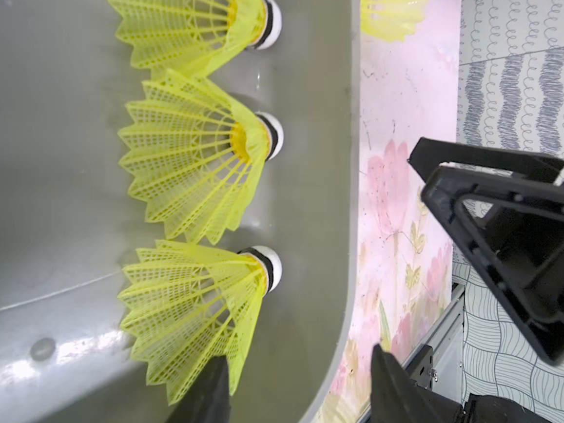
**Would you need to slide right to line up with the yellow-green shuttlecock at (192, 298)? Return a boolean.**
False

**Camera distance of the yellow-green shuttlecock at (192, 298) (inches)?**
Approximately 6.5in.

